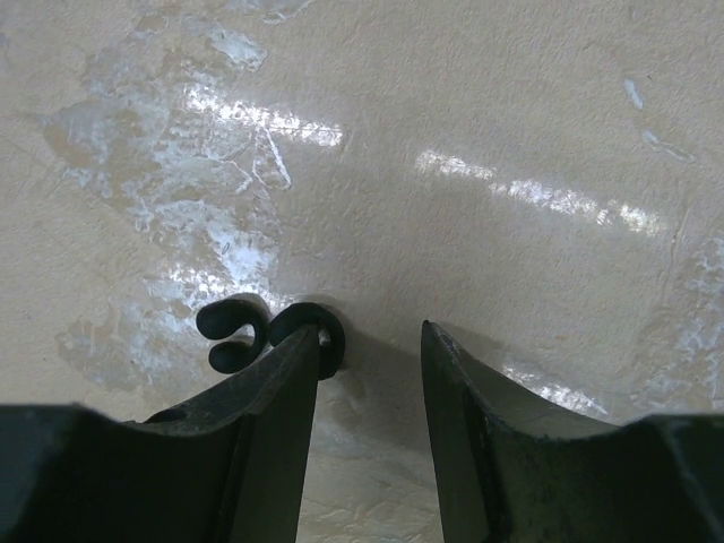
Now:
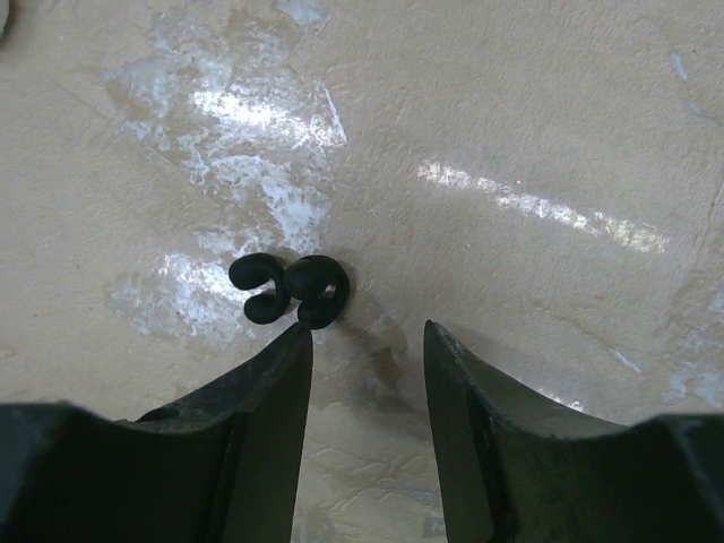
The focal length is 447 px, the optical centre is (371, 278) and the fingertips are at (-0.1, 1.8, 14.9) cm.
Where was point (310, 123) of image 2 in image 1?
[252, 165]
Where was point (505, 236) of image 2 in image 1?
[459, 277]
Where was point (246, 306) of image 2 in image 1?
[211, 354]
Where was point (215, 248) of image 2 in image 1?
[165, 295]
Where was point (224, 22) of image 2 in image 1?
[159, 62]
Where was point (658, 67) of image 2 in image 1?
[612, 95]
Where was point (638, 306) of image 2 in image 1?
[602, 345]
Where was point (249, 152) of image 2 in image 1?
[192, 196]
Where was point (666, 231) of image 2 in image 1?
[628, 267]
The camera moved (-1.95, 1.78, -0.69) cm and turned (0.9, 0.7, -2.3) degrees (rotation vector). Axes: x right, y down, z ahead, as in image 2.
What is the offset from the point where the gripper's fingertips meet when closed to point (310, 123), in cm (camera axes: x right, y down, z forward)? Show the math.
Same point in image 1: (252, 165)
Lens distortion: small
With the camera's turn undone = (252, 165) rotated by (-0.9, -0.7, 2.3) degrees = (251, 167)
Shift in x = 251 − 310 = -59 px
Pixels from centre = 251 − 371 = -120 px
Depth = (focal length × move right − pixels from centre × move ahead) ÷ shift = (447 × (-1.95) − (-120) × (-0.69)) ÷ (-59) = (-871.65 − 82.8) ÷ (-59) = -954.45 ÷ (-59) = 16.2 cm
Right of the camera = (x − centre x) × depth ÷ focal length = (310 − 371) × 16.2 ÷ 447 = -2.2 cm
Down from the camera = (y − centre y) × depth ÷ focal length = (123 − 278) × 16.2 ÷ 447 = -5.6 cm
Offset = (right, down, depth) − fingertips = (-2.2, -5.6, 16.2) − (-0.1, 1.8, 14.9) = (-2.1, -7.4, 1.3) cm
Would closing now pinch that exact spot? no
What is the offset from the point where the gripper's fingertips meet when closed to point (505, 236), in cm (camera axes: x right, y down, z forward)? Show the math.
Same point in image 1: (459, 277)
Lens distortion: small
With the camera's turn undone = (459, 277) rotated by (-0.9, -0.7, 2.3) degrees = (453, 287)
Shift in x = 453 − 505 = -52 px
Pixels from centre = 453 − 371 = 82 px
Depth = (focal length × move right − pixels from centre × move ahead) ÷ shift = (447 × (-1.95) − 82 × (-0.69)) ÷ (-52) = (-871.65 − (-56.58)) ÷ (-52) = -815.07 ÷ (-52) = 15.7 cm
Right of the camera = (x − centre x) × depth ÷ focal length = (505 − 371) × 15.7 ÷ 447 = 4.7 cm
Down from the camera = (y − centre y) × depth ÷ focal length = (236 − 278) × 15.7 ÷ 447 = -1.5 cm
Offset = (right, down, depth) − fingertips = (4.7, -1.5, 15.7) − (-0.1, 1.8, 14.9) = (4.8, -3.3, 0.8) cm
Would closing now pinch that exact spot? no
